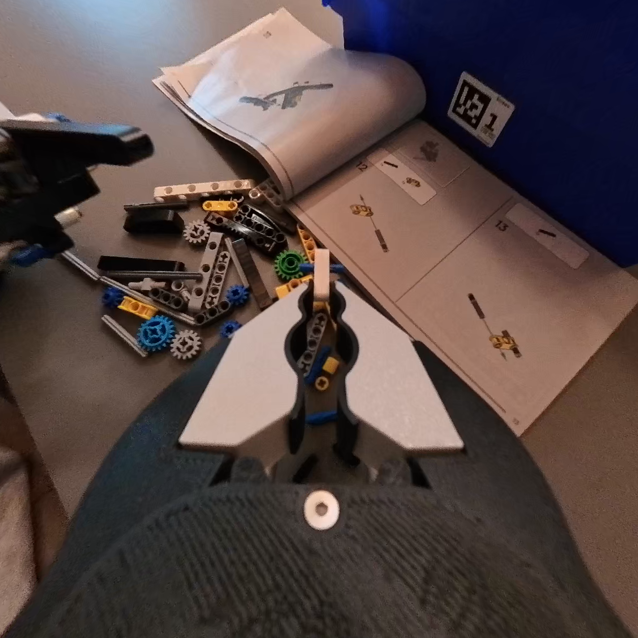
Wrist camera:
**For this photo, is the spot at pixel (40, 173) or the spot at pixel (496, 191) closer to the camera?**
The spot at pixel (40, 173)

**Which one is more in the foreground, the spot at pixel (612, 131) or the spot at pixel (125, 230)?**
The spot at pixel (612, 131)

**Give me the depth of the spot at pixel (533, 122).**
Around 15.8 cm

